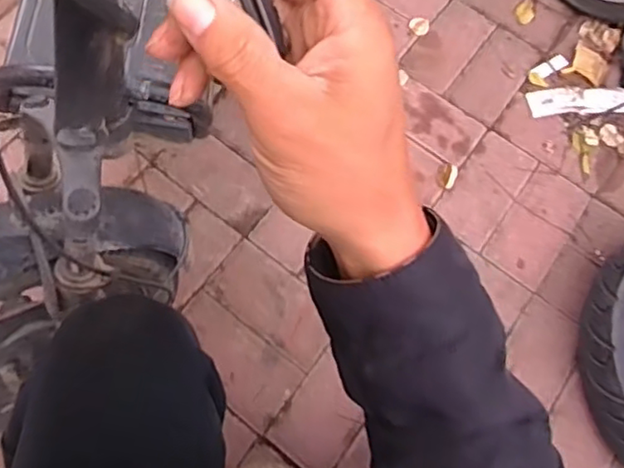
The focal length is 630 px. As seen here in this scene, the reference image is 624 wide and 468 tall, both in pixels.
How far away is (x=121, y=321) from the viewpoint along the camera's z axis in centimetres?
50.1

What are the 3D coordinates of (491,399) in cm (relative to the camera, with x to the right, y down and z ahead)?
(8.2, 7.2, 30.0)

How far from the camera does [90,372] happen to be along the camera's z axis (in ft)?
1.66

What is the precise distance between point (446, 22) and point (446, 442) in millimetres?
945

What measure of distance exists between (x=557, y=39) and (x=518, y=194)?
322 millimetres

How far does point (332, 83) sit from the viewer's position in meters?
0.23

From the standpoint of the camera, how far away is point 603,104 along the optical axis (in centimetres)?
105.1

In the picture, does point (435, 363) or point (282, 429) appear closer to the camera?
point (435, 363)

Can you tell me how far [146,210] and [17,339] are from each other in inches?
7.87

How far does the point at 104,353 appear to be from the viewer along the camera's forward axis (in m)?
0.50

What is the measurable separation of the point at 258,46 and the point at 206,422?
37.4 cm

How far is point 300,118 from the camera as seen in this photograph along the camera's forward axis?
0.749 feet

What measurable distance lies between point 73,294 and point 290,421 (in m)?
0.40

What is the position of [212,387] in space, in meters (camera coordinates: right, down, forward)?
(-0.080, 0.120, 0.544)

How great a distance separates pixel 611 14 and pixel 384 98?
1027 millimetres

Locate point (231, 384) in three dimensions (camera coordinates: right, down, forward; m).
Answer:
(-0.107, 0.197, 0.910)

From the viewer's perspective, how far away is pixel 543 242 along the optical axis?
998 millimetres

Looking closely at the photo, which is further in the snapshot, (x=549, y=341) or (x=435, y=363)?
(x=549, y=341)

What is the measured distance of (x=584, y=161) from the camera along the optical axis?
3.396 feet

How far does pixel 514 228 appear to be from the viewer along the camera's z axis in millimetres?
1003
